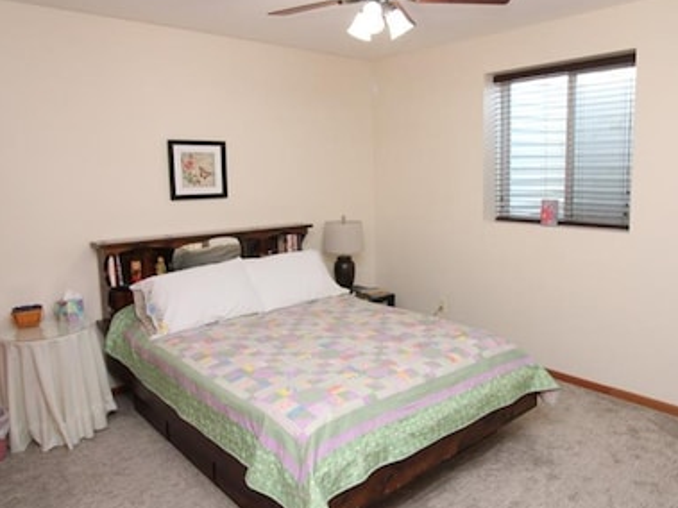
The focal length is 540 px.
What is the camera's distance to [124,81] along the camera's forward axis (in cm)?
353

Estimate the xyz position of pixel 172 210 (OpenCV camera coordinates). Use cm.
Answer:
(-115, -31, 383)

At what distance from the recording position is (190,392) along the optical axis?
260 centimetres

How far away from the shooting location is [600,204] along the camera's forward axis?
360 cm

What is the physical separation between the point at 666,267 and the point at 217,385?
8.71 feet

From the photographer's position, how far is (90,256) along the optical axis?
3.53 metres

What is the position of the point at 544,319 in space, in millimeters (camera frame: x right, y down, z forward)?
(1500, 472, 3838)

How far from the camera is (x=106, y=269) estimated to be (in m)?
3.52

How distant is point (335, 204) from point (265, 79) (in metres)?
1.20

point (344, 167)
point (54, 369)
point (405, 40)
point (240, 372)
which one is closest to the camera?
point (240, 372)

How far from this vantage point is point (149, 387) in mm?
3002

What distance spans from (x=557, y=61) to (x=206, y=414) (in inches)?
121

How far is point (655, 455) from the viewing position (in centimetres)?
275

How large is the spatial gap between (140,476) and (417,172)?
3.05 m

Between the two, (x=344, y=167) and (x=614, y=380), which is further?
(x=344, y=167)

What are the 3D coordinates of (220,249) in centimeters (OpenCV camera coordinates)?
(-81, -3, 377)

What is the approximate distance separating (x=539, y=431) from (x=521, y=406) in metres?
0.30

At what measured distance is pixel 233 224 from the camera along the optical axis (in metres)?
4.15

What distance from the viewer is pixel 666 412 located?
126 inches

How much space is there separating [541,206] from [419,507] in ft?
7.82

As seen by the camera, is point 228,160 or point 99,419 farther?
point 228,160

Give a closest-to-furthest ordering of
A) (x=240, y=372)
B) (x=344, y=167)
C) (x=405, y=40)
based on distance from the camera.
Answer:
(x=240, y=372) → (x=405, y=40) → (x=344, y=167)

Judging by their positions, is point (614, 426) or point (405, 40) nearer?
point (614, 426)
